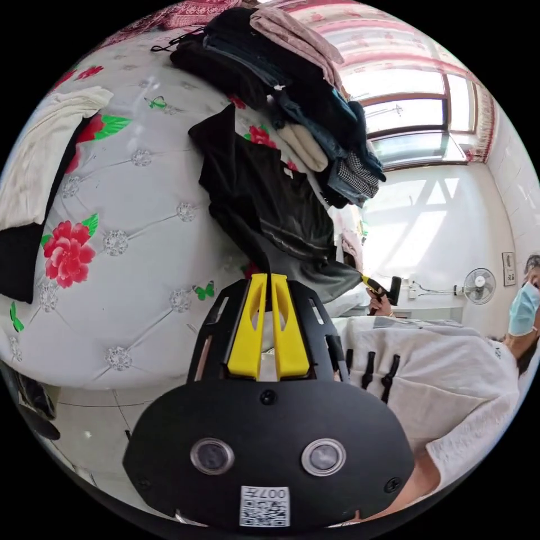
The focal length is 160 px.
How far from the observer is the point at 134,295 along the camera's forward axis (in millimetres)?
154

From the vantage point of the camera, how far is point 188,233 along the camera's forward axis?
224 millimetres

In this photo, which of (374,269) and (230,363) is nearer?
(230,363)

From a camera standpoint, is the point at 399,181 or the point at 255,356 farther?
the point at 399,181

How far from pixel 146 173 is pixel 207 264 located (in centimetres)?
17.8

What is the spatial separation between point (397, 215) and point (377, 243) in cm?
50.4

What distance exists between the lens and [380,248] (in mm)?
1845

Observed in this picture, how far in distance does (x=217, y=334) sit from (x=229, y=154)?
30.5 cm

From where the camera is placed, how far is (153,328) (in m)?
0.167

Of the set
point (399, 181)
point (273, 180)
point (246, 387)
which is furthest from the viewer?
point (399, 181)

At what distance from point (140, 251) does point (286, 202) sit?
39.4 centimetres

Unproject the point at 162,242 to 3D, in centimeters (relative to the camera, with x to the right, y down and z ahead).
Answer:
(-15.4, -4.6, 19.1)

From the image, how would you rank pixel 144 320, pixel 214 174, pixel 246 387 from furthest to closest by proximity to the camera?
pixel 214 174, pixel 144 320, pixel 246 387

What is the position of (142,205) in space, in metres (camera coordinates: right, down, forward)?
(-0.180, -0.098, 0.165)

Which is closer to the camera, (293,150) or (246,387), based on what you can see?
(246,387)

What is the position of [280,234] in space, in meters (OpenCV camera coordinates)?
(0.025, -0.103, 0.397)

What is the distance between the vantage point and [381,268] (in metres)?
1.840

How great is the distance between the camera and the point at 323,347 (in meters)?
0.069

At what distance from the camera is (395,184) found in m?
1.589

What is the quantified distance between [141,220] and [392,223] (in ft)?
8.093

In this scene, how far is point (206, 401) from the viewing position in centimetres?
4.2

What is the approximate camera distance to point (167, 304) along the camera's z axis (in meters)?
0.189

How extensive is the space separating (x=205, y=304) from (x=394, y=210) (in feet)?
8.108
